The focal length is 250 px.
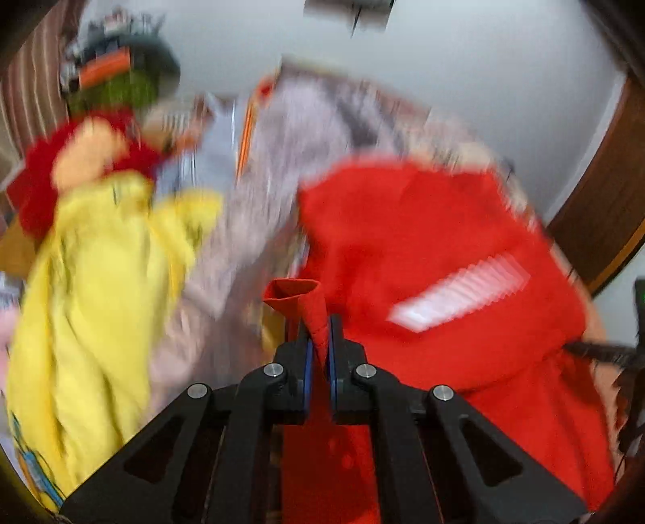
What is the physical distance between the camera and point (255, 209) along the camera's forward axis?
1.055 ft

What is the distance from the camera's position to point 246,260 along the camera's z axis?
249 millimetres

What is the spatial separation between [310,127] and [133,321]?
1.206 ft

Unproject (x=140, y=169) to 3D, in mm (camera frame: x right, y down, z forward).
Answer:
(-291, -144, 295)

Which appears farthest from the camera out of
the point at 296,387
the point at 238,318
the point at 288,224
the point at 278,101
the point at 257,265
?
the point at 278,101

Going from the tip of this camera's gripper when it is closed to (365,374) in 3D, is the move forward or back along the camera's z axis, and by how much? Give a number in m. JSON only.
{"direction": "back", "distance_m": 0.057}

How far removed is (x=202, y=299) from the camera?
199mm

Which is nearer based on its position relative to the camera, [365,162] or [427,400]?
[427,400]

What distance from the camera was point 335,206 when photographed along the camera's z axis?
294mm

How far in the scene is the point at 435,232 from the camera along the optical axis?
0.272 m

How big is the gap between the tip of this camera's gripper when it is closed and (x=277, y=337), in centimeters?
8.1

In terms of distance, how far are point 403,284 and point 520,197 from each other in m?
0.549

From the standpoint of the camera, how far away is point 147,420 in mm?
105

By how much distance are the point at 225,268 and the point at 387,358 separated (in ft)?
0.568

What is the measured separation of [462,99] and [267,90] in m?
1.232

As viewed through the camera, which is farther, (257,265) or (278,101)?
(278,101)

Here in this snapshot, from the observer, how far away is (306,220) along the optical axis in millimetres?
279

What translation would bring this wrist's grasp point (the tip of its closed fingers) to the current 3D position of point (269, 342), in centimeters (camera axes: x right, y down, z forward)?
(-4.3, 3.2, 6.0)

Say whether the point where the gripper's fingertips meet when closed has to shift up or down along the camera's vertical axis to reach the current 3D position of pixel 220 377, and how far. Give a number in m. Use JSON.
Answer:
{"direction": "down", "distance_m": 0.048}

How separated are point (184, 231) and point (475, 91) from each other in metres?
1.539

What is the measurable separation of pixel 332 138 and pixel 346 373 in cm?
38.7

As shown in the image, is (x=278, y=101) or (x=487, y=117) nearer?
(x=278, y=101)

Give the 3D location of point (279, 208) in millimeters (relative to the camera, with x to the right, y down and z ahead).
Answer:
(-60, -69, 330)

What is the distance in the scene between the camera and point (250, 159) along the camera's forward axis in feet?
1.137

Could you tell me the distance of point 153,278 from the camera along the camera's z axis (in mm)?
171

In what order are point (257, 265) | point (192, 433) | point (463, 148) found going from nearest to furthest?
1. point (192, 433)
2. point (257, 265)
3. point (463, 148)

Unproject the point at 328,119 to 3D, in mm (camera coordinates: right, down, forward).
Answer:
(9, -244, 382)
